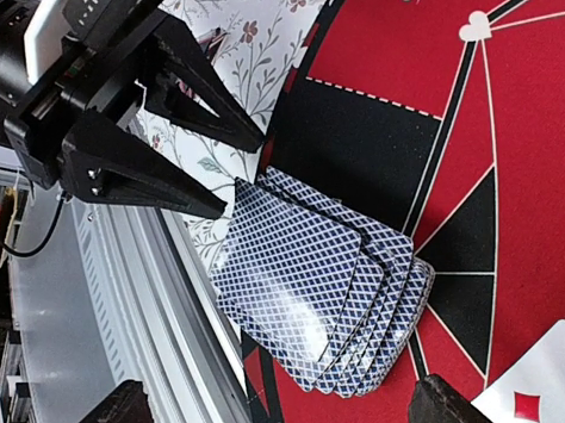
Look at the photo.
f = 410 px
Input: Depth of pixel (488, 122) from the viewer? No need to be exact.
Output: Approx. 0.15 m
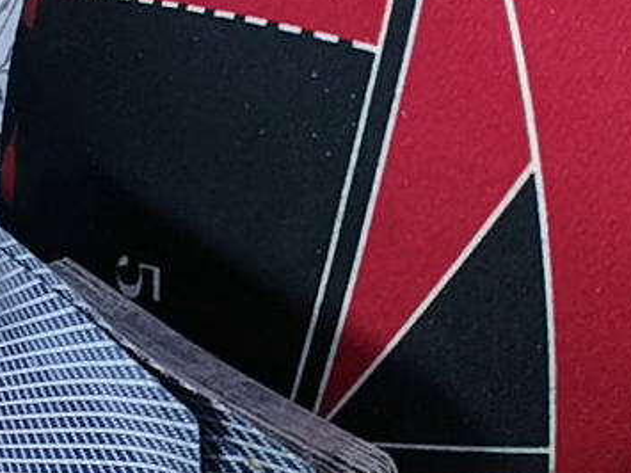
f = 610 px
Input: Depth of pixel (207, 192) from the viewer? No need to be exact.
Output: Approx. 0.11 m
